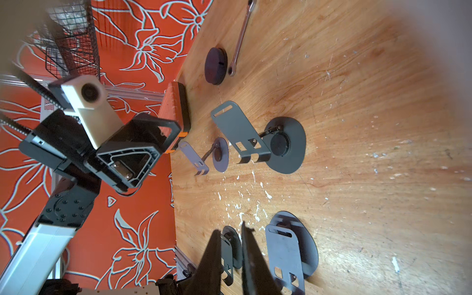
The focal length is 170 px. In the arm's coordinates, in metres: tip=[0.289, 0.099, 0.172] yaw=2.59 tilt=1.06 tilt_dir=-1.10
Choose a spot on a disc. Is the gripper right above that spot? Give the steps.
Disc: at (286, 142)
Going straight down, the gripper lands at: (353, 194)
Error right in the image ≈ -0.085 m
Error up in the image ≈ 0.054 m
Image right, in the arm's axes = (cos(yaw), sin(yaw)) = (cos(2.59), sin(2.59)) = (-0.852, 0.524)
Image up, in the arm's axes = (-sin(yaw), cos(yaw)) = (-0.524, -0.852)
Move = error right × image right + error up × image up = -0.085 × (-0.852, 0.524) + 0.054 × (-0.524, -0.852) = (0.044, -0.091) m
New position = tip + move = (0.289, 0.099) + (0.044, -0.091) = (0.333, 0.008) m
Distance to move = √(0.044² + (-0.091)²) = 0.101 m
Lined up (within 0.02 m)? 0.101 ≥ 0.02, so no
